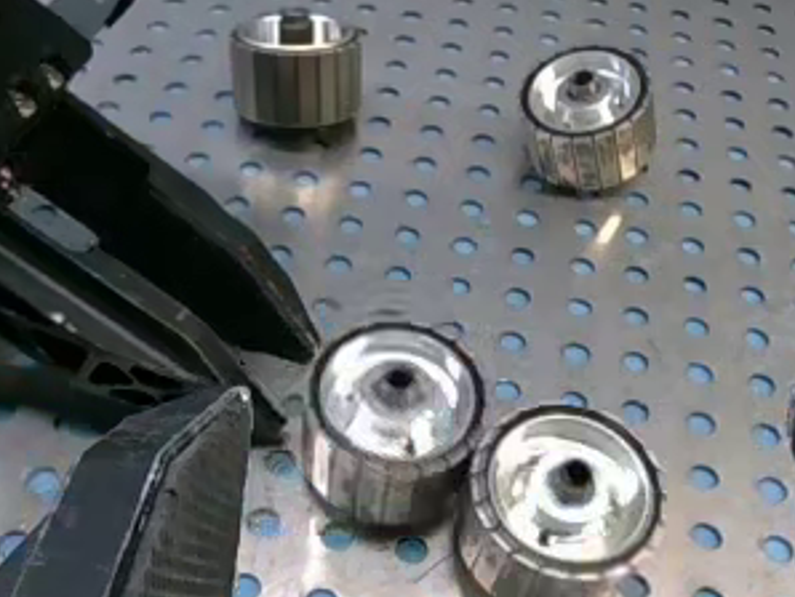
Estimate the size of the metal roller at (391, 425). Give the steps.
Physical span: about 4.1 cm
Edges: (377, 522), (407, 327)
Span in pixels = sqrt((407 - 377)^2 + (522 - 327)^2) = 197 px
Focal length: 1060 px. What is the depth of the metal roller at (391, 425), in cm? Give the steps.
Distance = focal length * physical span / span in pixels = 1060 * 4.1 / 197 = 22.1 cm
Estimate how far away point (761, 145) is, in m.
0.321
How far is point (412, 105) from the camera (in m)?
0.317
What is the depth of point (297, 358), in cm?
24.2
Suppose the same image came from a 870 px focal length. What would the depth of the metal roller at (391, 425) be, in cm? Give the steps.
Distance = focal length * physical span / span in pixels = 870 * 4.1 / 197 = 18.1 cm
